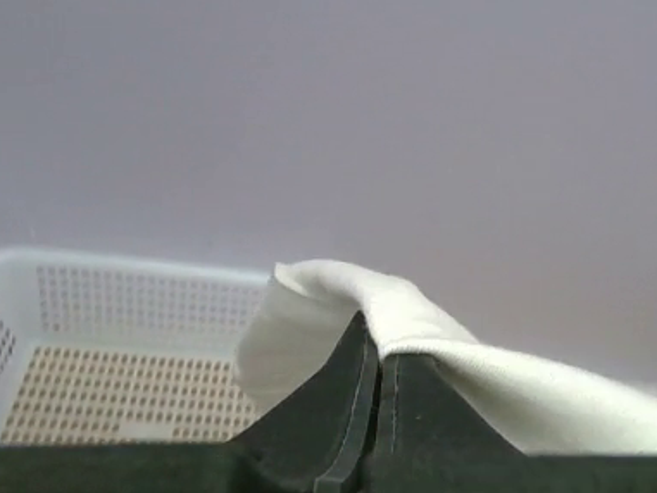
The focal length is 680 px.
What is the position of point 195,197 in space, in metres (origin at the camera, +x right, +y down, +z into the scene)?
(-0.123, -0.047, 0.662)

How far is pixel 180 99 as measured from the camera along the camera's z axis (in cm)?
58.3

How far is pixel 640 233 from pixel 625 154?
10.7cm

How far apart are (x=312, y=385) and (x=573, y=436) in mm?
59

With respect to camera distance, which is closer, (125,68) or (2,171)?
(125,68)

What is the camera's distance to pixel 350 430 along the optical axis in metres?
0.08

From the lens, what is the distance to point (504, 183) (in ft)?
2.01

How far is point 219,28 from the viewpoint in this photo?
530 mm

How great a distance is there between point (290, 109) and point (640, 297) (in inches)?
16.98

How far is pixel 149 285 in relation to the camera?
0.70 metres

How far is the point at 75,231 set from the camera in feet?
2.33

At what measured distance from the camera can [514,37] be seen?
1.663 feet

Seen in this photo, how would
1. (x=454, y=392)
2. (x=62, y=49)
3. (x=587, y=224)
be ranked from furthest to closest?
1. (x=587, y=224)
2. (x=62, y=49)
3. (x=454, y=392)

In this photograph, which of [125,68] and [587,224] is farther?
[587,224]

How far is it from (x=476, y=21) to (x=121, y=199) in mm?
374

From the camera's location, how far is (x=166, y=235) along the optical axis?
0.70 m

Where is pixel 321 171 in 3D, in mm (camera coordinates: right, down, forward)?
(-5, -69, 623)

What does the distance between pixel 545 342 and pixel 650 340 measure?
0.12 meters

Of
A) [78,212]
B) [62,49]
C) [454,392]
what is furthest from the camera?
[78,212]

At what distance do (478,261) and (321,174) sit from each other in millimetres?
191

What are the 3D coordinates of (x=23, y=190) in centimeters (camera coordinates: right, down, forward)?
(-28.4, -5.3, 67.5)

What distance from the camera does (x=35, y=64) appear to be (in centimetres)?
57.1

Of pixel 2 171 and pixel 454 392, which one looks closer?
pixel 454 392
